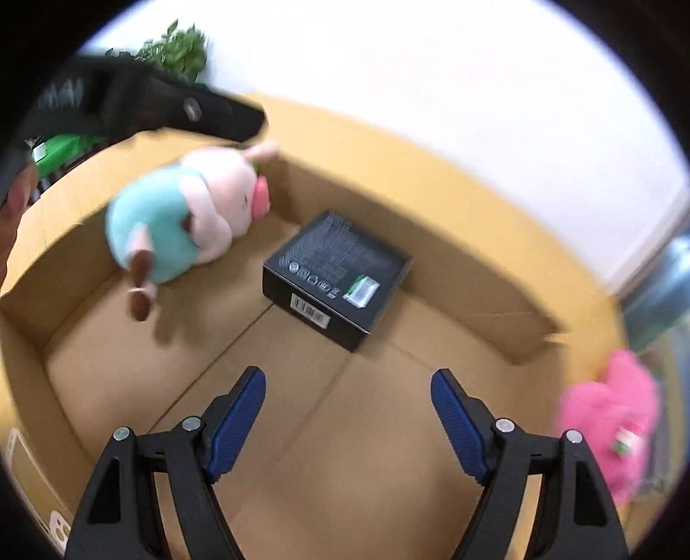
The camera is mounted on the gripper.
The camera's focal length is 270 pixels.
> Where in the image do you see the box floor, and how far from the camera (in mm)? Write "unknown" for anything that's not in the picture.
(301, 430), 168 mm
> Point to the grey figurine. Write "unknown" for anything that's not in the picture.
unknown
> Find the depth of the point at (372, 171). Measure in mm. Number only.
423
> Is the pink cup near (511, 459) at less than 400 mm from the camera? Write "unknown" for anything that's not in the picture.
unknown
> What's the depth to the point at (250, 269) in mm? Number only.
236
